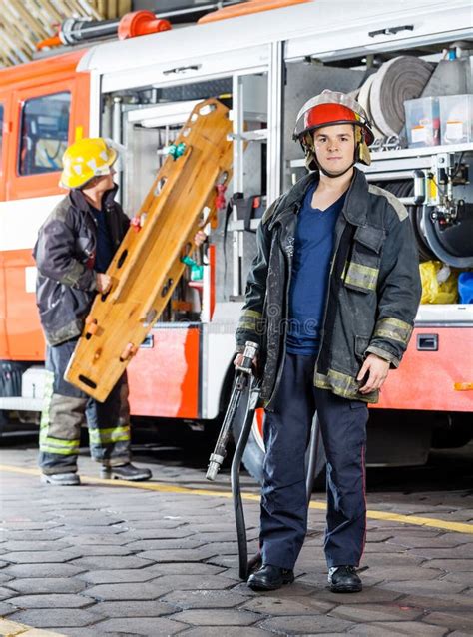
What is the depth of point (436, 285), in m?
6.699
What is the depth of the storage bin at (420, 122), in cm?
677.0
